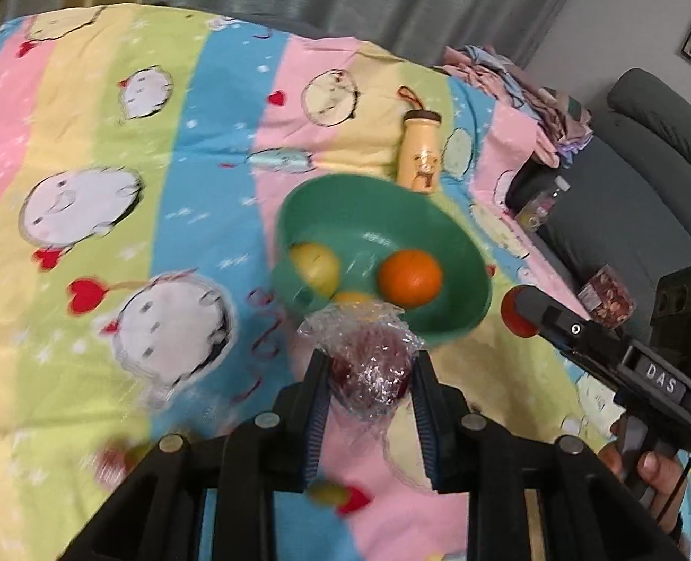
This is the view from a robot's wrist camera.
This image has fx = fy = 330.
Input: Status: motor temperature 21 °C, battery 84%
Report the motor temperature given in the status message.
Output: The motor temperature is 21 °C.
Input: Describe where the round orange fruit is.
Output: The round orange fruit is inside the green bowl.
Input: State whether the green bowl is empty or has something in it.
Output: The green bowl has something in it.
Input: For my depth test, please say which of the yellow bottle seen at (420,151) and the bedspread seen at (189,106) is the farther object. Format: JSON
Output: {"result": "yellow bottle"}
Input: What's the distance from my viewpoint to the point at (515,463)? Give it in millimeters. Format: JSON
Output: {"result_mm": 58}
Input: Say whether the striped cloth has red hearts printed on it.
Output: Yes, it does.
